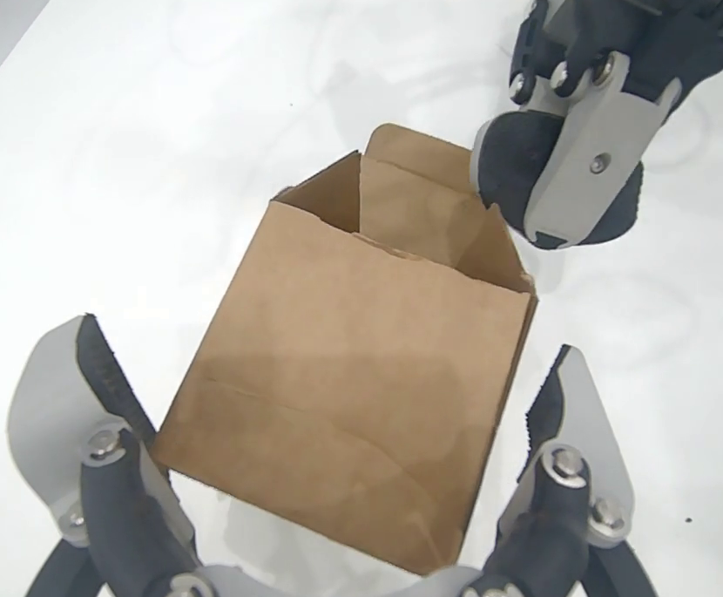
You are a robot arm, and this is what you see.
Q1. Give me the range from the camera to pixel 47,132. Roughly is fine.
A1. 226 millimetres

Q2. How far do you reckon pixel 571,56 is from pixel 355,413? Roughly is fine.
A2. 112 millimetres

Q3. Pixel 571,56 vs pixel 152,570: is the first one nearer the camera? Write 1 for yes and 0 for no.
A3. 0

